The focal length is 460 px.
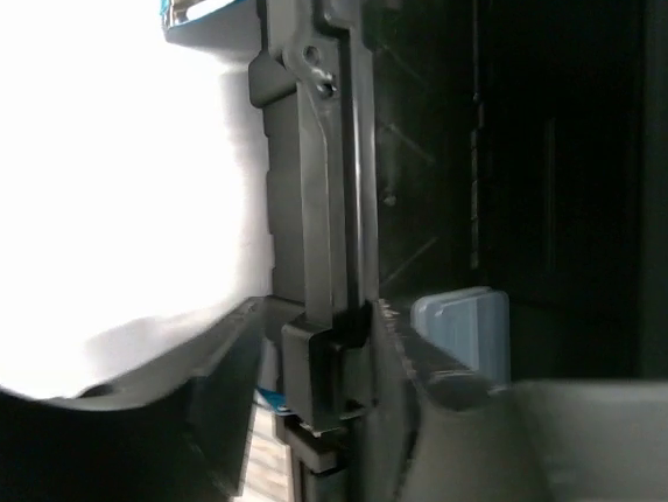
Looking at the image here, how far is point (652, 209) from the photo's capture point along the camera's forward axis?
17.7cm

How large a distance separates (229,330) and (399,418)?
52 millimetres

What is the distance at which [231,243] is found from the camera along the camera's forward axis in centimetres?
23.2

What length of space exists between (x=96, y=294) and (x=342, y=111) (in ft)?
0.445

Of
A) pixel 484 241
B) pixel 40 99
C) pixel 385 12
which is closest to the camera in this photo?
pixel 40 99

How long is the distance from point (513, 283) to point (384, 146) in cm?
11.6

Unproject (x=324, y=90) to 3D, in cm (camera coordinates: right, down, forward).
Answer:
(-0.3, -5.3, 15.2)

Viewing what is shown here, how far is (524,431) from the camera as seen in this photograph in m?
0.033

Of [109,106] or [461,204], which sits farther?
[461,204]

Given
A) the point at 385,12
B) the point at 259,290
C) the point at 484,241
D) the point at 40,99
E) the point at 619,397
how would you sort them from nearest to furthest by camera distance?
1. the point at 619,397
2. the point at 40,99
3. the point at 259,290
4. the point at 385,12
5. the point at 484,241

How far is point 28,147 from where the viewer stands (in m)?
0.187

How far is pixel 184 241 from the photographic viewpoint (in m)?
0.221

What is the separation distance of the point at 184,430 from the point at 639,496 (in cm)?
6.1

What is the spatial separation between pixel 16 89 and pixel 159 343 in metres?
0.123

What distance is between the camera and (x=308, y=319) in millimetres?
158

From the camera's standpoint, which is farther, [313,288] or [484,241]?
[484,241]

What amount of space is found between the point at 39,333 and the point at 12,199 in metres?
0.057

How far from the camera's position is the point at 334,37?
0.153 metres

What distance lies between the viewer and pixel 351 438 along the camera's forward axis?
0.489 ft

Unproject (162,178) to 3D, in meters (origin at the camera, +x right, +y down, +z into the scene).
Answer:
(-0.080, -0.034, 0.215)

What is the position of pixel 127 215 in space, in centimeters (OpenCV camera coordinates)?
(-9.4, -1.6, 20.7)

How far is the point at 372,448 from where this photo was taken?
14.2cm

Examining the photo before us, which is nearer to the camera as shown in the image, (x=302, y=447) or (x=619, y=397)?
(x=619, y=397)
